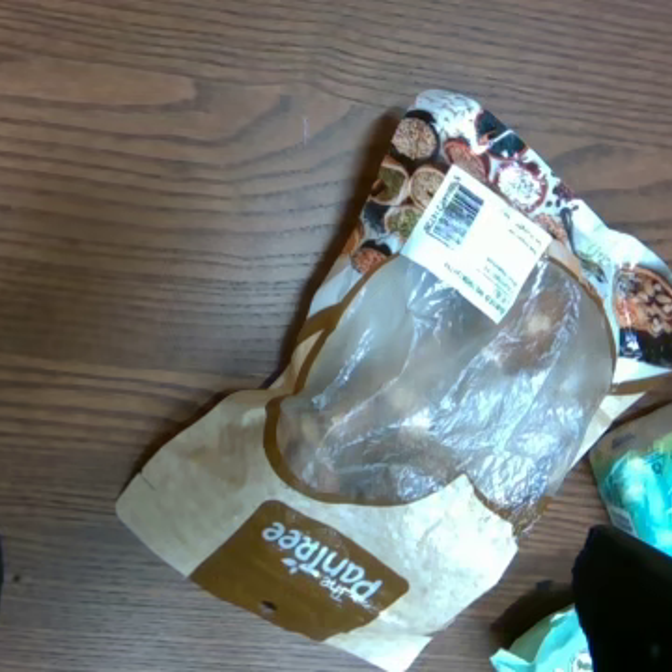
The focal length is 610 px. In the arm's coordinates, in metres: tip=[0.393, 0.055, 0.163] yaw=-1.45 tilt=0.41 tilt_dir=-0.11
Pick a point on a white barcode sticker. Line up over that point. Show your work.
White barcode sticker: at (476, 243)
Where the gripper would land: (242, 401)
Gap right in the image ≈ 0.083 m
Gap up in the image ≈ 0.062 m
Image right, in the arm's axes = (cos(yaw), sin(yaw)) = (cos(-1.45), sin(-1.45)) = (0.121, -0.993)
Image up, in the arm's axes = (-sin(yaw), cos(yaw)) = (0.993, 0.121)
Move = gap right · image right + gap up · image up = 0.083 · (0.121, -0.993) + 0.062 · (0.993, 0.121) = (0.072, -0.075) m
Goal = tip + move = (0.393, 0.055) + (0.072, -0.075) = (0.465, -0.020) m
Length of the move = √(0.072² + (-0.075)²) = 0.104 m
Lined up already (within 0.02 m)? 0.104 ≥ 0.02, so no
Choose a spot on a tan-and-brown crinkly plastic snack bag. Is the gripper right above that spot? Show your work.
Tan-and-brown crinkly plastic snack bag: at (340, 501)
Where the gripper would land: (242, 401)
Gap right in the image ≈ 0.035 m
Gap up in the image ≈ -0.033 m
Image right, in the arm's axes = (cos(yaw), sin(yaw)) = (cos(-1.45), sin(-1.45)) = (0.121, -0.993)
Image up, in the arm's axes = (-sin(yaw), cos(yaw)) = (0.993, 0.121)
Move = gap right · image right + gap up · image up = 0.035 · (0.121, -0.993) + (-0.033) · (0.993, 0.121) = (-0.029, -0.039) m
Goal = tip + move = (0.393, 0.055) + (-0.029, -0.039) = (0.364, 0.016) m
Length of the move = √((-0.029)² + (-0.039)²) = 0.049 m
Lined up (within 0.02 m)? 0.049 ≥ 0.02, so no
